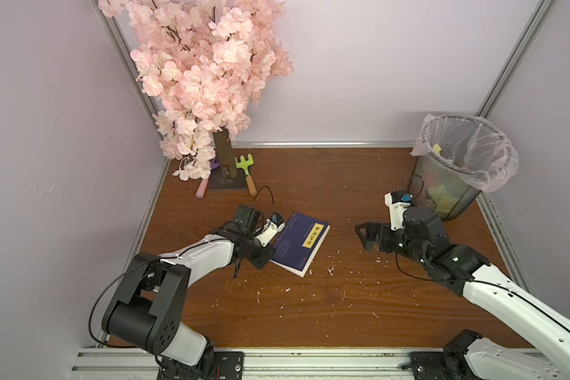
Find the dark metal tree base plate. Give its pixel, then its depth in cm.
(220, 178), 113.1 cm
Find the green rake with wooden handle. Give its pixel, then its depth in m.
(243, 163), 1.164 m
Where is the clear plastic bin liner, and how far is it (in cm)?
(478, 152), 93.6 cm
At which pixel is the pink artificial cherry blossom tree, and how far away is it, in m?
(213, 50), 0.627 m
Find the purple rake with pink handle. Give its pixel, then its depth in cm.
(201, 191), 108.1 cm
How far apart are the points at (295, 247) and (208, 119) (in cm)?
46.1
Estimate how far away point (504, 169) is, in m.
0.801
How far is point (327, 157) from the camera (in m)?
1.194
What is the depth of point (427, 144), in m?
0.859
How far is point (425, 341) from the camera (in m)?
0.794
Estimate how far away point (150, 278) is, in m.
0.506
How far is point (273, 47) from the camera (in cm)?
93.7
